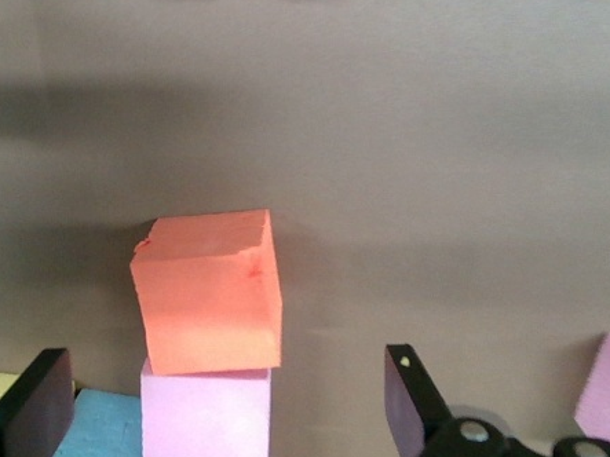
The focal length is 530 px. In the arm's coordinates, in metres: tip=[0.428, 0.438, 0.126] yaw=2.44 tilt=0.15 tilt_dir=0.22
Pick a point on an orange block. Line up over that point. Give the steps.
Orange block: pixel (205, 292)
Going straight down, the gripper lands at: (253, 255)
Gap right in the picture ≈ -0.021 m
Gap up in the picture ≈ -0.017 m
Picture right, in the arm's axes = (cos(yaw), sin(yaw)) = (cos(2.44), sin(2.44)) = (-0.764, 0.645)
Picture up, in the arm's axes = (-sin(yaw), cos(yaw)) = (-0.645, -0.764)
Move = gap right × picture right + gap up × picture up = -0.021 × (-0.764, 0.645) + (-0.017) × (-0.645, -0.764) = (0.027, -0.001) m
New position = tip + move = (0.428, 0.438) + (0.027, -0.001) = (0.455, 0.437) m
Distance to move = √(0.027² + (-0.001)²) = 0.027 m
Lined up before moving (within 0.02 m)? 0.027 ≥ 0.02, so no
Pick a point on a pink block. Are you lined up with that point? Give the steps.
Pink block: pixel (205, 424)
Going straight down, the gripper lands at: (253, 255)
Gap right in the picture ≈ -0.024 m
Gap up in the picture ≈ -0.089 m
Picture right, in the arm's axes = (cos(yaw), sin(yaw)) = (cos(2.44), sin(2.44)) = (-0.764, 0.645)
Picture up, in the arm's axes = (-sin(yaw), cos(yaw)) = (-0.645, -0.764)
Move = gap right × picture right + gap up × picture up = -0.024 × (-0.764, 0.645) + (-0.089) × (-0.645, -0.764) = (0.076, 0.053) m
New position = tip + move = (0.428, 0.438) + (0.076, 0.053) = (0.504, 0.491) m
Distance to move = √(0.076² + 0.053²) = 0.093 m
Lined up (within 0.02 m)? 0.093 ≥ 0.02, so no
